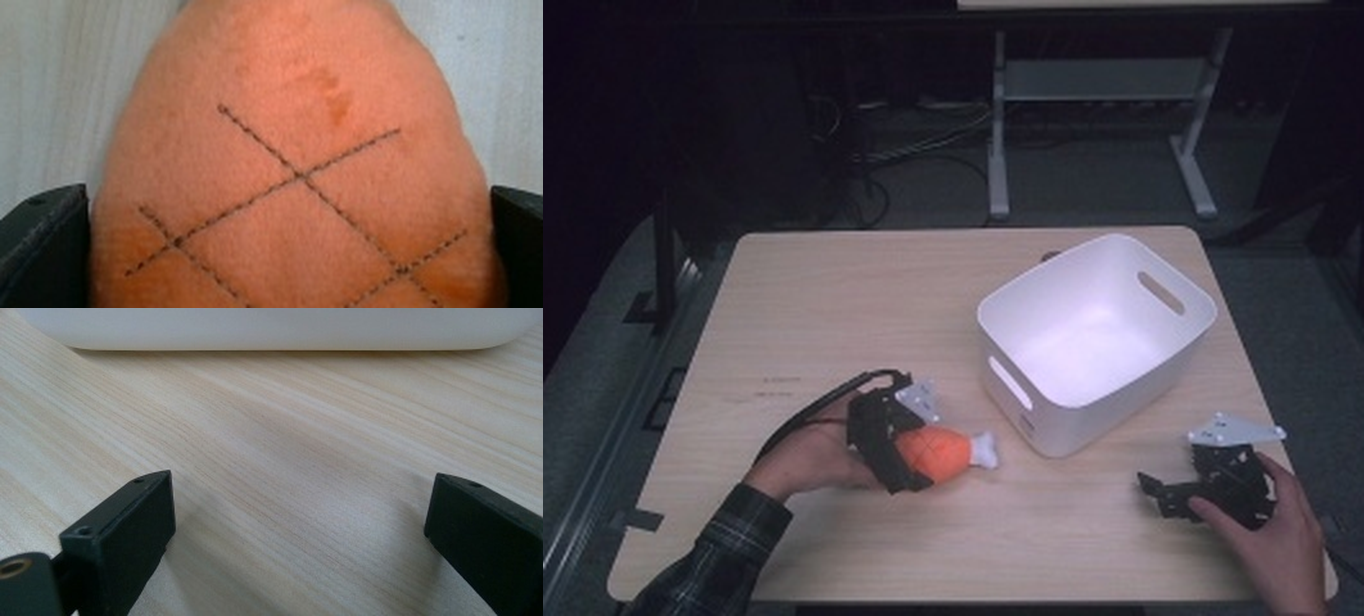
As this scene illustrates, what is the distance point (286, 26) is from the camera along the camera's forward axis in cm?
7.5

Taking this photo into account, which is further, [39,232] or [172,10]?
[172,10]

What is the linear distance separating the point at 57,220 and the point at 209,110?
30 mm

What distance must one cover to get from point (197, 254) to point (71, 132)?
0.237 feet

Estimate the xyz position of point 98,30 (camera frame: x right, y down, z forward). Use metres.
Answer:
(-0.046, -0.033, 0.128)

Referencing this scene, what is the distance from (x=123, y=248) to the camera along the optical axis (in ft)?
0.23

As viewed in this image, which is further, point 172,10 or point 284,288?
point 172,10

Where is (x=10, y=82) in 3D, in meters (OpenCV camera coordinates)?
(-0.068, -0.019, 0.123)

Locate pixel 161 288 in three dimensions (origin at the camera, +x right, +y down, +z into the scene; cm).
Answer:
(-1.5, 1.9, 6.7)

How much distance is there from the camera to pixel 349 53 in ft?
0.25

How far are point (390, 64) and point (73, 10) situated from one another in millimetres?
91

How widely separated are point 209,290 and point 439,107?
0.04m

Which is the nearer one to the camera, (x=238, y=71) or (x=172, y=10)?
(x=238, y=71)

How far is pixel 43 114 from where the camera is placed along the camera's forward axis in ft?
0.40

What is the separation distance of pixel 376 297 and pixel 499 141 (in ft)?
0.28

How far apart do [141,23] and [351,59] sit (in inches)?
2.95

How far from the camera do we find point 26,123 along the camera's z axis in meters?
0.12

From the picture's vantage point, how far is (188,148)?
0.07 metres

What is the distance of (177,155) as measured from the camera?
0.231 ft

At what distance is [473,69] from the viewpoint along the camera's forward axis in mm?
137

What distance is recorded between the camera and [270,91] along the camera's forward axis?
0.07 m
